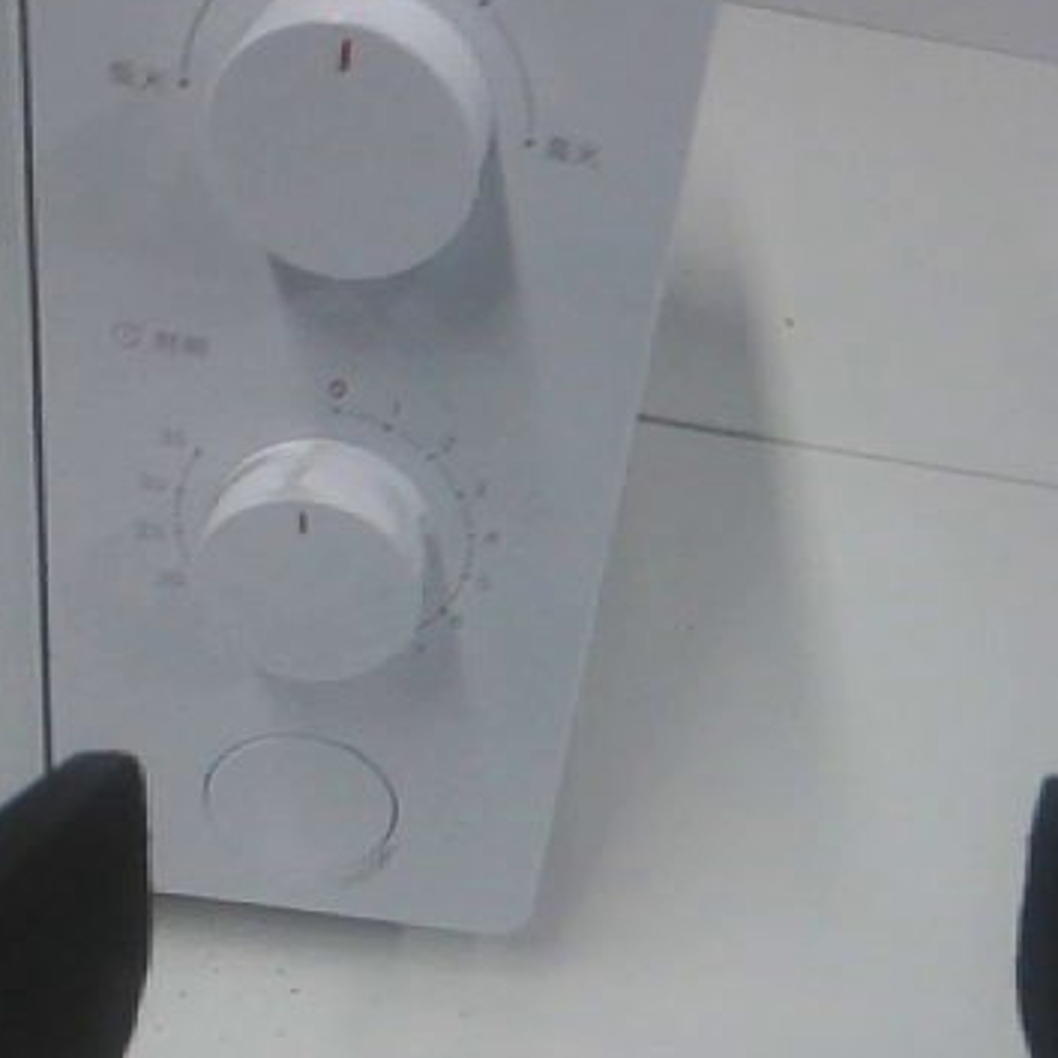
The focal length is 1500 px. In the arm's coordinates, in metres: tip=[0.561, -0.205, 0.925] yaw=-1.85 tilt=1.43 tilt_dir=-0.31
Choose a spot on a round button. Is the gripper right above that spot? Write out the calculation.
Round button: at (301, 807)
Spot straight below the gripper: below the image
Gap right in the image: about -0.031 m
Gap up in the image: about 0.120 m
Image right, in the arm's axes = (cos(yaw), sin(yaw)) = (cos(-1.85), sin(-1.85)) = (-0.276, -0.961)
Image up, in the arm's axes = (-sin(yaw), cos(yaw)) = (0.961, -0.276)
Move = gap right * image right + gap up * image up = -0.031 * (-0.276, -0.961) + 0.120 * (0.961, -0.276) = (0.124, -0.003) m
Goal = tip + move = (0.561, -0.205) + (0.124, -0.003) = (0.685, -0.208) m
Distance to move = sqrt(0.124^2 + (-0.003)^2) = 0.124 m
Lined up (within 0.02 m)? 0.124 >= 0.02, so no
